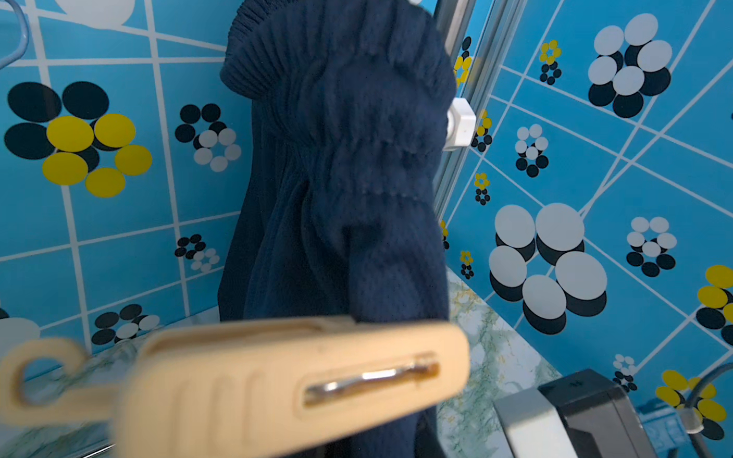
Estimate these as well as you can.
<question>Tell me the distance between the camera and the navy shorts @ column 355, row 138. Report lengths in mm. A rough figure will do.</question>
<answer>77</answer>
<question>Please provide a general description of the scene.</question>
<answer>A tan clothespin with a metal spring appears blurred in the foreground, in front of a hanging navy fabric garment with a gathered band. The surrounding walls are blue with white lines and a pattern of black, white and yellow flowers. A green and white marbled surface is visible below, and a grey and white device is at the lower right.</answer>
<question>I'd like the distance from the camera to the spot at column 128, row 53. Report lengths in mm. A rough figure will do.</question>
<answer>303</answer>
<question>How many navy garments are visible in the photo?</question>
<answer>One garment</answer>
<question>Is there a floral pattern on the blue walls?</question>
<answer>Yes, there is.</answer>
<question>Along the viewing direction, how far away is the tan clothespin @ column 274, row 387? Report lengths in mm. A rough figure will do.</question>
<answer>58</answer>
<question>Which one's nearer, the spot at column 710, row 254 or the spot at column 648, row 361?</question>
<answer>spot at column 710, row 254</answer>
